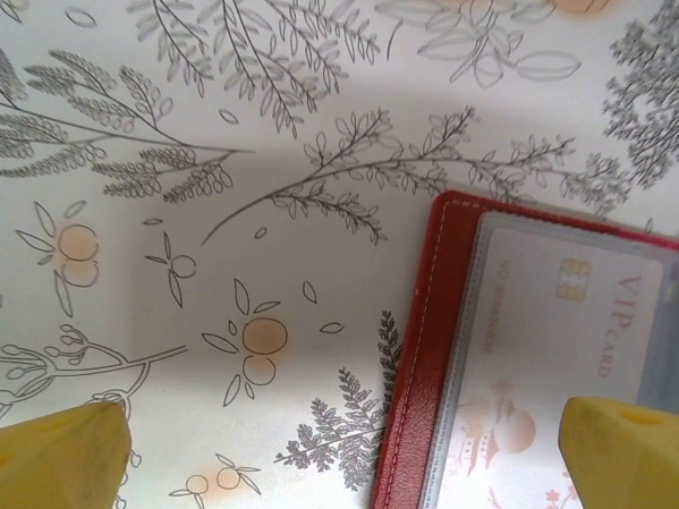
**Question:** lateral delta fingertips to the card holder near [419, 361]
In cm, please.
**Answer:** right 2.2 cm

**Question:** How far forward is the card holder near [419, 361], measured from the fingertips along where the gripper points in cm?
**Answer:** 3.2 cm

